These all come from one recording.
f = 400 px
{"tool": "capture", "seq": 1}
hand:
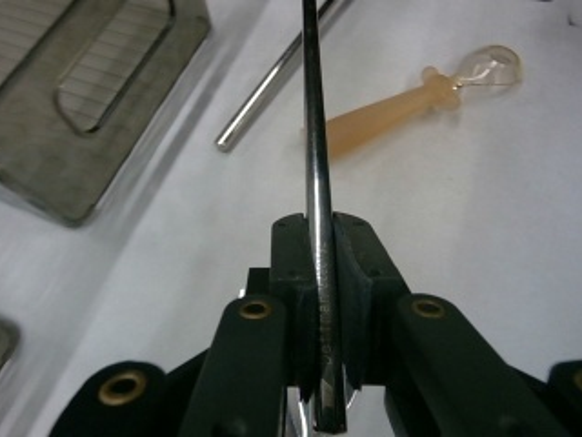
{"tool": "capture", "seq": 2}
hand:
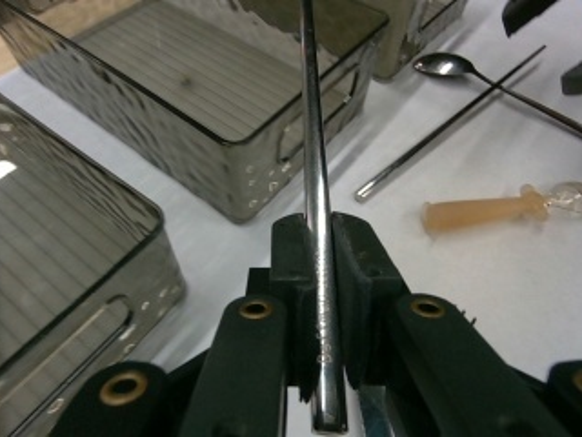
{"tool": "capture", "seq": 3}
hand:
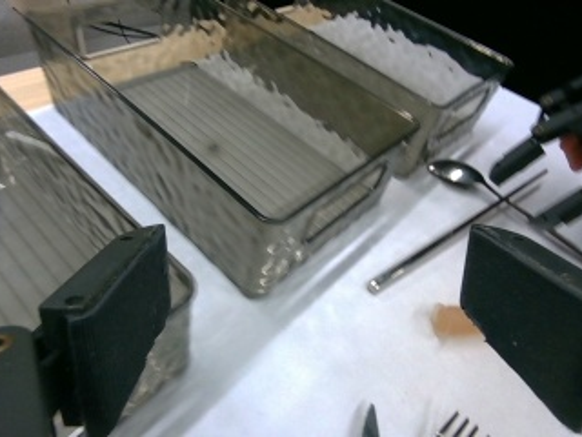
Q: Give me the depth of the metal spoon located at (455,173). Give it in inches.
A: Around 14.3 inches.
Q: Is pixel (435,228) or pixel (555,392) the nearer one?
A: Pixel (555,392).
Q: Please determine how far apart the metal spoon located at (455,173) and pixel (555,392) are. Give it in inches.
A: Around 12.5 inches.
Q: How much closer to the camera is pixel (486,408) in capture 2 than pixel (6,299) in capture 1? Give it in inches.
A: 5.2 inches.
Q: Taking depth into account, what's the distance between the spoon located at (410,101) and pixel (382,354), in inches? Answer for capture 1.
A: Around 6.1 inches.
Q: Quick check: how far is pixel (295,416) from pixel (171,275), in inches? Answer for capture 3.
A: Around 4.0 inches.
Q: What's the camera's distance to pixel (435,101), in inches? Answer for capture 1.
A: Around 7.7 inches.
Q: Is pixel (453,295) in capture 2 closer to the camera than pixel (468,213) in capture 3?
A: Yep.
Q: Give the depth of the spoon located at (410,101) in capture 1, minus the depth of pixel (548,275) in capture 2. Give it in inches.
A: -1.9 inches.
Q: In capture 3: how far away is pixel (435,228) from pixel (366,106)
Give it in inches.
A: Around 4.5 inches.
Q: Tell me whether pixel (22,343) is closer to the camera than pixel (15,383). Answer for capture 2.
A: Nope.
